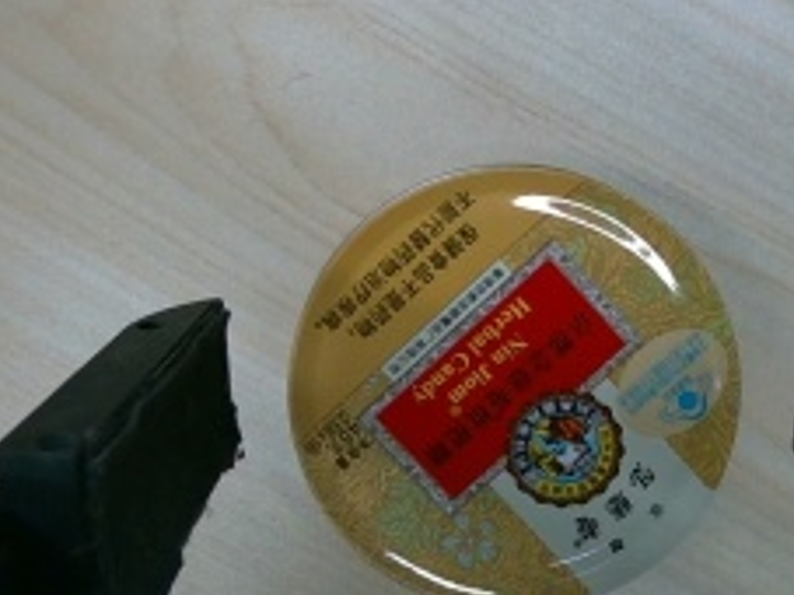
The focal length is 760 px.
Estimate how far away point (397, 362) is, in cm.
11.6
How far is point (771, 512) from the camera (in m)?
0.143
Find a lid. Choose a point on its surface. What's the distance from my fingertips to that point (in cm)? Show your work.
Where the fingertips would meet: pixel (506, 337), depth: about 11.2 cm
Lid: pixel (515, 379), depth: about 11.7 cm
Ahead = object depth - fingertip depth = 11.7 - 11.2 = 0.5 cm
Right of the fingertips: about 0.2 cm
Down from the fingertips: about 0.7 cm
Straight-line distance = sqrt(ahead^2 + right^2 + down^2) = sqrt(0.5^2 + 0.2^2 + 0.7^2) = 0.9 cm
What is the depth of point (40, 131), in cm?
13.6
